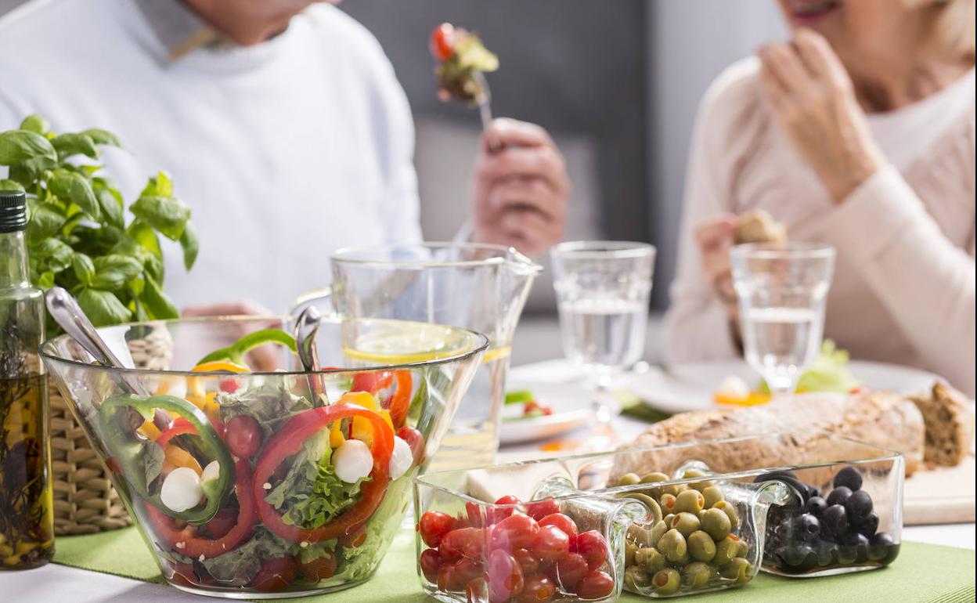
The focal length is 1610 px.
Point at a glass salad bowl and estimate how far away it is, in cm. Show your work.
Pixel: (264, 442)
Endpoints: (93, 445), (445, 430)
Size in the image = sqrt((445 - 93)^2 + (445 - 430)^2) = 352 px
Real size ≈ 19.8 cm
Depth = focal length * real size / size in the image = 1610 * 19.8 / 352 = 90.6 cm
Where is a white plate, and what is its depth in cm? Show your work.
Pixel: (709, 375)
Endpoints: (630, 384), (935, 375)
Size in the image = sqrt((935 - 630)^2 + (384 - 375)^2) = 305 px
Real size ≈ 27.9 cm
Depth = focal length * real size / size in the image = 1610 * 27.9 / 305 = 147.3 cm
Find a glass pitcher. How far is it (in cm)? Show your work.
Pixel: (437, 301)
Endpoints: (380, 247), (497, 448)
Size in the image = sqrt((497 - 380)^2 + (448 - 247)^2) = 233 px
Real size ≈ 15.7 cm
Depth = focal length * real size / size in the image = 1610 * 15.7 / 233 = 108.5 cm
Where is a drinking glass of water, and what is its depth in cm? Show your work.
Pixel: (603, 312)
Endpoints: (603, 240), (603, 445)
Size in the image = 445 - 240 = 205 px
Real size ≈ 16.5 cm
Depth = focal length * real size / size in the image = 1610 * 16.5 / 205 = 129.6 cm
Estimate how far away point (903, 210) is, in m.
1.569
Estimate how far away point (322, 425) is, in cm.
88.2
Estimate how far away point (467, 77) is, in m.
1.546
